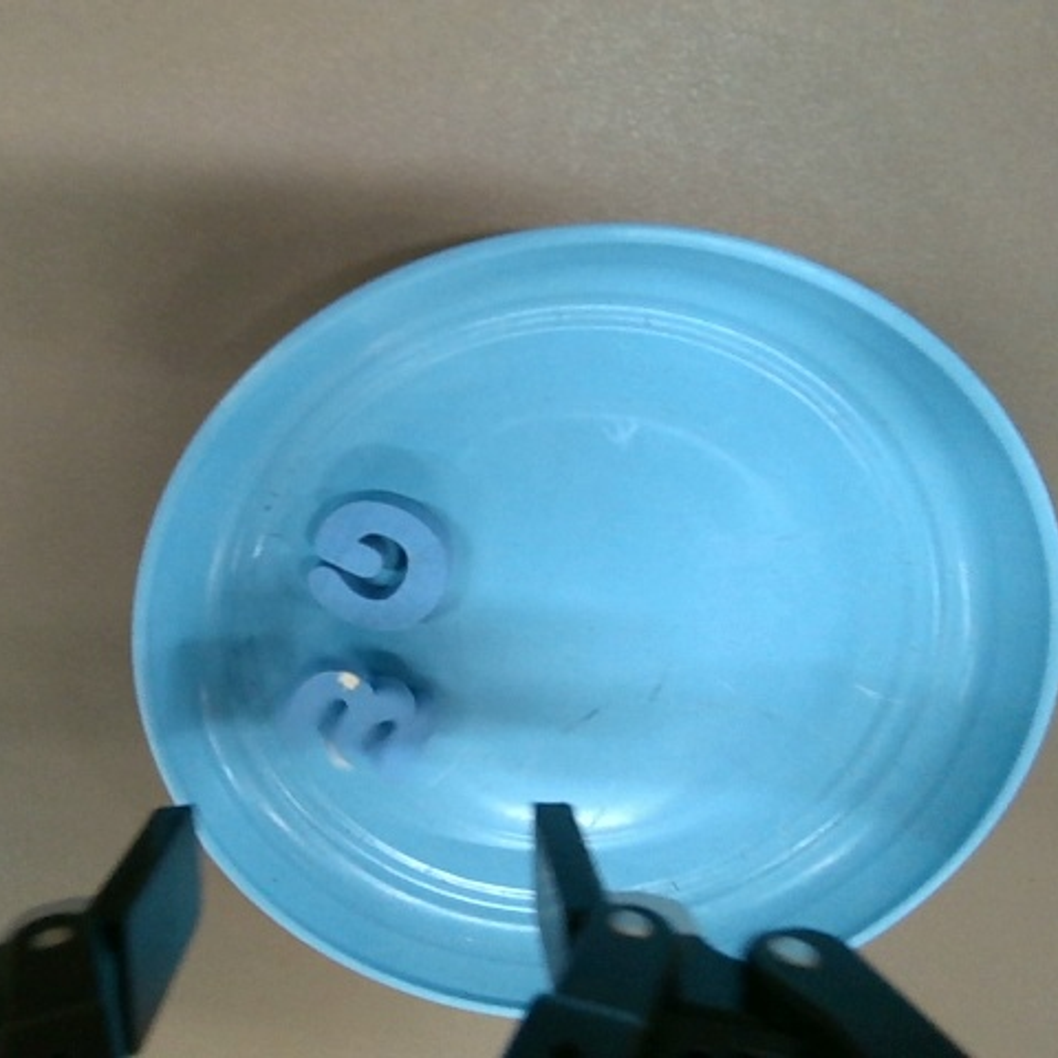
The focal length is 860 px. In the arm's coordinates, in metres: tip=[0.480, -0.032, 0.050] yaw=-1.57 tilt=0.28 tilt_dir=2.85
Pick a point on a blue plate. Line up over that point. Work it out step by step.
Blue plate: pixel (735, 563)
Where the gripper would land: (386, 714)
Offset right in the picture ≈ 0.079 m
Offset up in the picture ≈ 0.038 m
Picture right, in the arm's axes = (cos(yaw), sin(yaw)) = (cos(-1.57), sin(-1.57)) = (0.001, -1.000)
Picture up, in the arm's axes = (-sin(yaw), cos(yaw)) = (1.000, 0.001)
Move = offset right × picture right + offset up × picture up = 0.079 × (0.001, -1.000) + 0.038 × (1.000, 0.001) = (0.038, -0.079) m
Target = tip + move = (0.480, -0.032) + (0.038, -0.079) = (0.518, -0.111) m
Distance to move = √(0.038² + (-0.079)²) = 0.088 m
Lined up before moving (within 0.02 m)? 0.088 ≥ 0.02, so no
